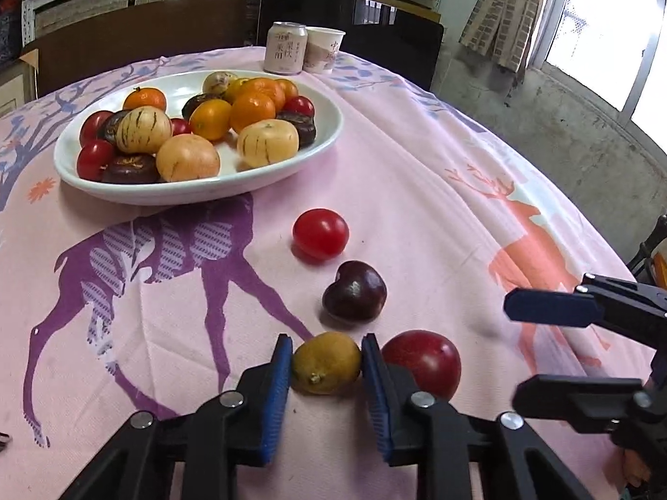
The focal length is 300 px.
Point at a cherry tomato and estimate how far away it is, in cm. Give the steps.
Position in the image: (320, 232)
Endpoints: (296, 221), (345, 245)
Size in pixels = √((345 - 296)² + (245 - 221)²) = 55 px
Physical size ≈ 3.0 cm
Depth = focal length × physical size / size in pixels = 300 × 3.0 / 55 = 16.4 cm
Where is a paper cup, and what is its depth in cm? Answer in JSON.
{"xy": [323, 46], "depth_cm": 39.5}
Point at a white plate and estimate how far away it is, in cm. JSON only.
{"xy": [180, 88], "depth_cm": 27.0}
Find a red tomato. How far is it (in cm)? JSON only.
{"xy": [93, 157], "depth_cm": 14.4}
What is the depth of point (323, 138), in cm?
21.8
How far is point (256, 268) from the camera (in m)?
0.16
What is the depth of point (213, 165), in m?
0.17
